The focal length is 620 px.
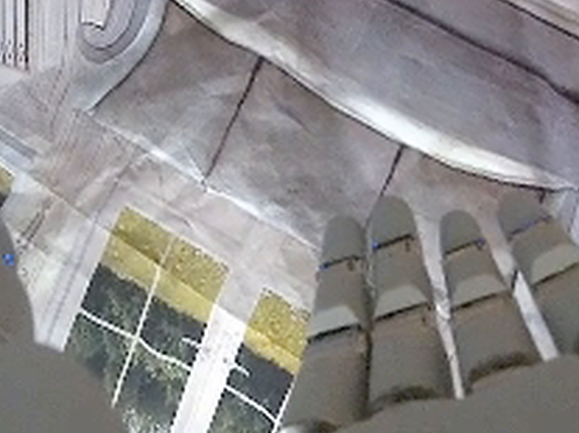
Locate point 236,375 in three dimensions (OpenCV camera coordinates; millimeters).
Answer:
(-57, 165, 688)

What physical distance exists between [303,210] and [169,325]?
0.628 feet

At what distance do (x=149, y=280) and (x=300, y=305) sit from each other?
17.5 centimetres

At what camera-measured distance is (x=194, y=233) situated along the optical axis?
27.36 inches

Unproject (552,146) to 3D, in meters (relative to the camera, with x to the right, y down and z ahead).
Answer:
(0.267, -0.064, 0.615)

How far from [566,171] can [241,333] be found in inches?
14.58

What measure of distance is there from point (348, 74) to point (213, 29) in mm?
166

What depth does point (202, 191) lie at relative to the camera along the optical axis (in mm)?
701

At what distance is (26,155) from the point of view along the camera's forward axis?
2.696 ft

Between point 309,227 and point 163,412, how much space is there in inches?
10.40

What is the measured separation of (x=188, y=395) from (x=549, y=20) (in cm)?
53.4

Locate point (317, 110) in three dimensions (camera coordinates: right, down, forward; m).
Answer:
(0.034, -0.106, 0.700)

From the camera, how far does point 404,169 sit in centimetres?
68.3

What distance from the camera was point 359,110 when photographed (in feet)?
2.263

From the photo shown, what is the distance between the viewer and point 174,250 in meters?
0.699

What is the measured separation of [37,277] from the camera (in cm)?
75.4

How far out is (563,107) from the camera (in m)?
0.608

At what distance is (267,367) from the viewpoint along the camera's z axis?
2.193 ft
